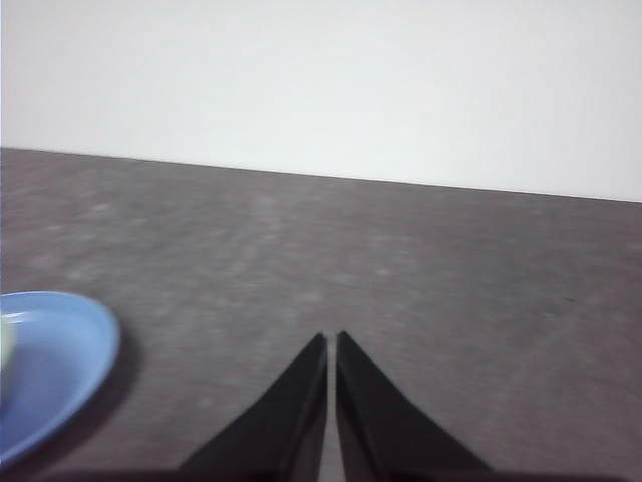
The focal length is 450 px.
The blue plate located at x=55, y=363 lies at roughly 35.7 cm from the camera.
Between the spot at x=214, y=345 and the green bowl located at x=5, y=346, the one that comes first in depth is the green bowl located at x=5, y=346.
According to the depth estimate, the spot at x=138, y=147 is 82.0 cm from the camera.
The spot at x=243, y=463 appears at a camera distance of 6.7 cm.
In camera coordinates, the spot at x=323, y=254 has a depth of 53.7 cm.
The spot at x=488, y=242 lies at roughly 56.8 cm from the camera.
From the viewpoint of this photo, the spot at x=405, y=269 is 50.9 cm away.
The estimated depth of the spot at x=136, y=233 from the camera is 57.7 cm.
